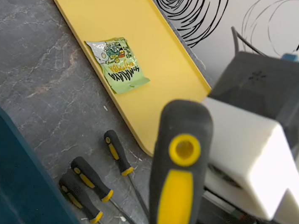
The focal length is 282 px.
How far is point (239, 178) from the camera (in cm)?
8.4
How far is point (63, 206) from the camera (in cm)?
25.2
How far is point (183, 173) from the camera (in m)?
0.082
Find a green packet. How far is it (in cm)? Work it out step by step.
Position in the image: (120, 64)
Opposite edges: (106, 41), (133, 90)
Apparent size = √((133 − 106)² + (90 − 41)²) = 56 px
Actual size ≈ 9.3 cm
Depth = focal length × actual size / apparent size = 282 × 9.3 / 56 = 46.8 cm
